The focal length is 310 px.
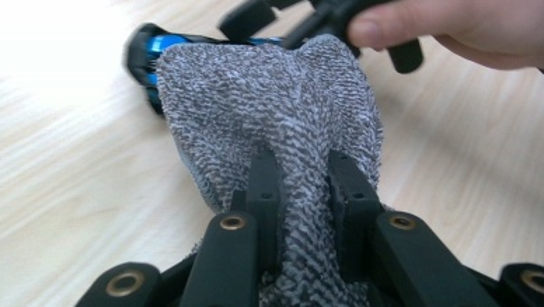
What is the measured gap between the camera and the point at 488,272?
0.642ft

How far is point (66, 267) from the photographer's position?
155 millimetres

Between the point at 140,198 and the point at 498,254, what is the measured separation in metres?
0.237

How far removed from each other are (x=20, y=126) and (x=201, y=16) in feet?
0.581

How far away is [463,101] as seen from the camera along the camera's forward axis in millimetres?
289

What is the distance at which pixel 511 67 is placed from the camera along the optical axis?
0.196 meters

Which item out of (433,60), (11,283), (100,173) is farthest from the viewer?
(433,60)

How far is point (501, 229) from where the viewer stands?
0.216m

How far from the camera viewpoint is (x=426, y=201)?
218 millimetres

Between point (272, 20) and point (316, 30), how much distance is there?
0.209ft

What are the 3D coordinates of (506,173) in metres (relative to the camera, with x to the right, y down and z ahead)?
(0.191, 0.016, 0.247)

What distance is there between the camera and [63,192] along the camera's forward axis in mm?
176

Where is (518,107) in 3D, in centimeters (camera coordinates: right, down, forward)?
(24.3, -4.6, 30.0)

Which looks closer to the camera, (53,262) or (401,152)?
(53,262)

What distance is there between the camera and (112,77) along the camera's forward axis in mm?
230

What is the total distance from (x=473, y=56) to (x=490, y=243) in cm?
12.6

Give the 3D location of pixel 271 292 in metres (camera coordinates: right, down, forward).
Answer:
(0.000, 0.034, 0.074)

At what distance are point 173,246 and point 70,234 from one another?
0.182 ft

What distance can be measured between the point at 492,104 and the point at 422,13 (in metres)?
0.197

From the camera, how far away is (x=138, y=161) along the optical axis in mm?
195

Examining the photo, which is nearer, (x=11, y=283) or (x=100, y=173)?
(x=11, y=283)

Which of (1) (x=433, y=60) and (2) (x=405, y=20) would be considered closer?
(2) (x=405, y=20)

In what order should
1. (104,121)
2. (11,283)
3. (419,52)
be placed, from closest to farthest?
1. (11,283)
2. (104,121)
3. (419,52)
